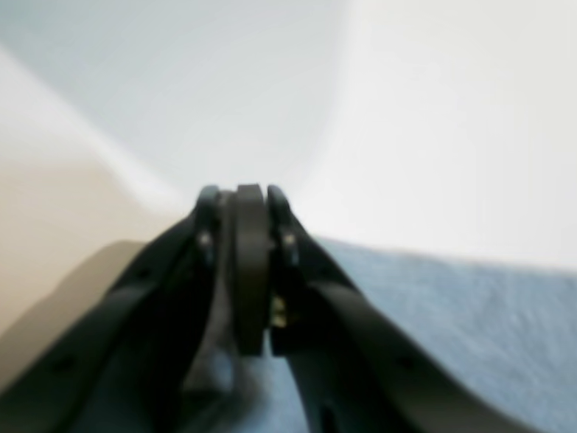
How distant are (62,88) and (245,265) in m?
0.12

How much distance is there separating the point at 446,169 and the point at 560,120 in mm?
98

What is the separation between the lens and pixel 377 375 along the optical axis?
0.06 meters

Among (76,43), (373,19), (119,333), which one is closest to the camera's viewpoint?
(119,333)

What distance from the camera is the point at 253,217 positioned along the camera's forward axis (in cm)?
10.2

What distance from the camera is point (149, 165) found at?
155 millimetres

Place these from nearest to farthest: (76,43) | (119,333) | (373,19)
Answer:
(119,333) → (76,43) → (373,19)

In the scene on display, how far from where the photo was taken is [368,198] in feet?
0.62

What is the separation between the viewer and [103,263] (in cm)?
13.8

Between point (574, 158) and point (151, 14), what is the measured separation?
24.3cm

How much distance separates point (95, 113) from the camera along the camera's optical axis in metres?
0.15

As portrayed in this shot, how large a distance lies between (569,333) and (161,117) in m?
0.22

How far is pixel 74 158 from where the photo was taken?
0.474 feet

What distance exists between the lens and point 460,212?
208mm

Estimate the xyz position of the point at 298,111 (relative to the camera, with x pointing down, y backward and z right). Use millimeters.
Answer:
(-48, -190, 4)

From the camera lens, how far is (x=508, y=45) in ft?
0.87

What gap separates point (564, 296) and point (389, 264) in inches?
3.90

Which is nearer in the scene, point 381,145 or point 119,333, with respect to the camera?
point 119,333

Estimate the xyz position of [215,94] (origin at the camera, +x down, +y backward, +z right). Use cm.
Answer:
(-5.4, -17.6, -3.3)

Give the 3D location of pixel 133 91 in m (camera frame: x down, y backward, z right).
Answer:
(-0.052, -0.162, -0.065)

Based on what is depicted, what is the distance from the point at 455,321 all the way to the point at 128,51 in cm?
18.4

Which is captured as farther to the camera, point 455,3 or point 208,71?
point 455,3

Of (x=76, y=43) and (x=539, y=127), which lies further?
(x=539, y=127)
